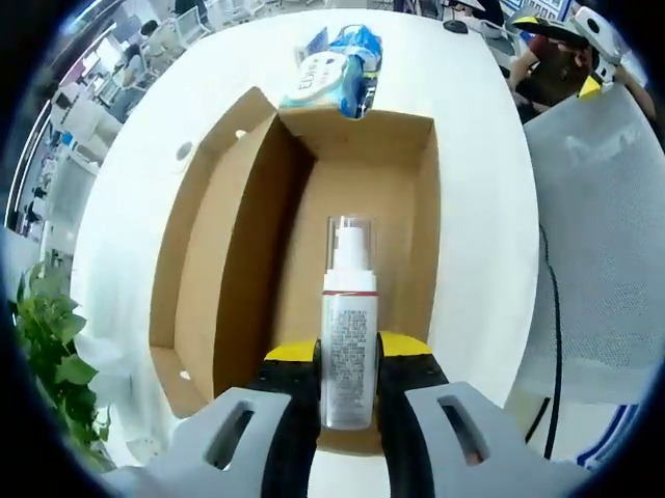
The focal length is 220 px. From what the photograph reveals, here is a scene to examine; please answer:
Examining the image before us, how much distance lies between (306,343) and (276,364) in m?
0.021

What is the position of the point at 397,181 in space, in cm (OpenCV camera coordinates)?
(6.4, -7.1, 24.8)

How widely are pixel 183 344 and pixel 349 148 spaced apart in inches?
11.74

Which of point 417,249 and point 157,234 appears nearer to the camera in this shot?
point 417,249

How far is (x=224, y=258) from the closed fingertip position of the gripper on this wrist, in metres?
0.099

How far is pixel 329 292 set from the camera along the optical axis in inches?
4.30

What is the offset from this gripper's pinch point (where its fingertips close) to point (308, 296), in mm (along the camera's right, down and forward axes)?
(-34, 8, 102)

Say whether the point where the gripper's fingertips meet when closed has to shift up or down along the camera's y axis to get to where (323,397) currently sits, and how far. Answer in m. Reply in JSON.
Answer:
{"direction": "down", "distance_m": 0.028}

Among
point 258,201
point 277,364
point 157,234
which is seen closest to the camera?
point 277,364

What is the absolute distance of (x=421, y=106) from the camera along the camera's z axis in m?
0.280

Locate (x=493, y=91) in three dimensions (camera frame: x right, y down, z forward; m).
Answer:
(0.301, -0.299, 0.286)

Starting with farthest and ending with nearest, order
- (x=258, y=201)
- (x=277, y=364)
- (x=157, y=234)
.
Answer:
1. (x=157, y=234)
2. (x=258, y=201)
3. (x=277, y=364)

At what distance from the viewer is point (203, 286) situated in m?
0.173

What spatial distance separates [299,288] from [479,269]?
0.206m

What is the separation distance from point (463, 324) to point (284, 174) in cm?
25.7

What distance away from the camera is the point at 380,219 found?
239mm

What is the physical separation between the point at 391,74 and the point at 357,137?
0.226m

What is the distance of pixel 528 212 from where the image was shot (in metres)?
0.229

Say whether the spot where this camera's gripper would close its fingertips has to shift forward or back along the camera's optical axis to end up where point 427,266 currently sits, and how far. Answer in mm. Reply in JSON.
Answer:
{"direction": "forward", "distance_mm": 31}

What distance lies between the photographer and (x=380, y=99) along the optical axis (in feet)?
0.944

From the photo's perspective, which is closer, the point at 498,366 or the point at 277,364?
the point at 277,364

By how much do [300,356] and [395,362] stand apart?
39 mm

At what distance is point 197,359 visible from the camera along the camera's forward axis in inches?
5.96

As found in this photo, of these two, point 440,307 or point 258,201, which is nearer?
point 258,201

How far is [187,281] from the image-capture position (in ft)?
0.723

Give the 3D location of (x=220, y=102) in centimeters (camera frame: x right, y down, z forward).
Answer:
(-24.5, -27.8, 32.7)

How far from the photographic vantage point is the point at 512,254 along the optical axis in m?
0.219
